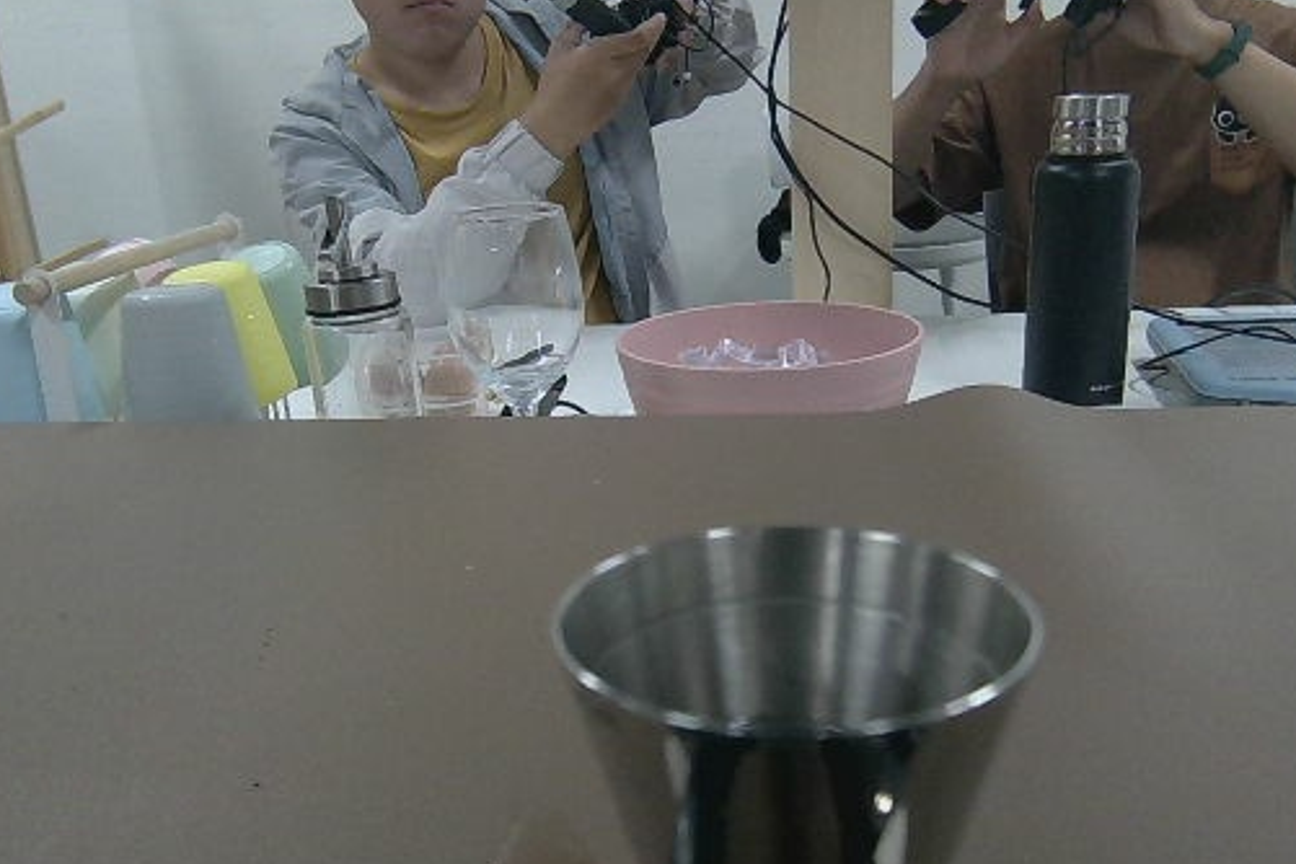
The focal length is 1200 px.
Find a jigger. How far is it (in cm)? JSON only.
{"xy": [795, 689], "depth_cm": 14.1}
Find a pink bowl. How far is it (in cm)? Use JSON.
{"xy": [852, 334], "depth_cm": 82.2}
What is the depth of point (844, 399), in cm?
69.4
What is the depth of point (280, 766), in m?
0.31
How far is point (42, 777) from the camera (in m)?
0.31
